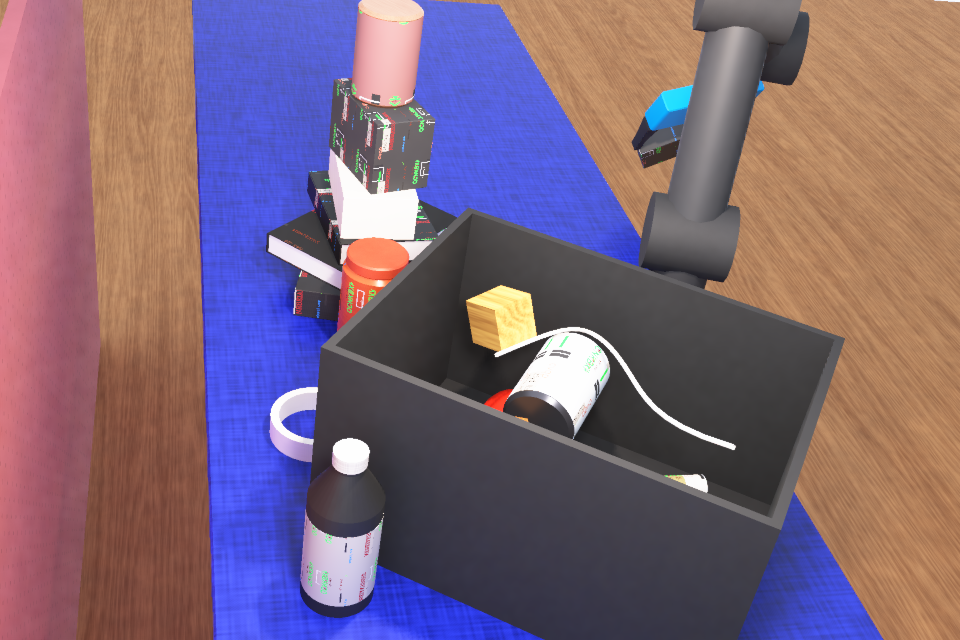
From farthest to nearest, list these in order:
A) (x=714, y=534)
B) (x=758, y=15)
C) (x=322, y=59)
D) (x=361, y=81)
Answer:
(x=322, y=59) > (x=361, y=81) > (x=758, y=15) > (x=714, y=534)

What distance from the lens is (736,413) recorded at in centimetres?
119.2

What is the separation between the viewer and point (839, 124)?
439.6 centimetres

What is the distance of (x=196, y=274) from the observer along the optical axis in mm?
2972

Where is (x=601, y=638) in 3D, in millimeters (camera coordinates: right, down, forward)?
(105, 276, 1010)

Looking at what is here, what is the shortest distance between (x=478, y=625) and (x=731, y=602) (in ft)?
0.777

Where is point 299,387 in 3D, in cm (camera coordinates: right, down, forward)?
(-19.9, 7.4, 128.4)

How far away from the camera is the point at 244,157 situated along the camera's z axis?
1701 mm

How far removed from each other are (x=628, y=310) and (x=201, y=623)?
1228 mm

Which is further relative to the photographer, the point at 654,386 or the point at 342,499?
the point at 654,386

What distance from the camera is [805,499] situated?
8.480 ft

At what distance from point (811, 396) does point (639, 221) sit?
242.8 cm

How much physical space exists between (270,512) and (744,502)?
49.2 centimetres

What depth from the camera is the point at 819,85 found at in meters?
4.704

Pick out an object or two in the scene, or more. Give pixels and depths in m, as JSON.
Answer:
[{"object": "can", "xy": [561, 384], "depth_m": 1.109}, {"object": "box", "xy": [381, 141], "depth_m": 1.317}]

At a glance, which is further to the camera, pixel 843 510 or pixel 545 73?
pixel 545 73

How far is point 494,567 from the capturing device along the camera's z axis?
3.356 feet

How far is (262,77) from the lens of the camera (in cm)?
193.9
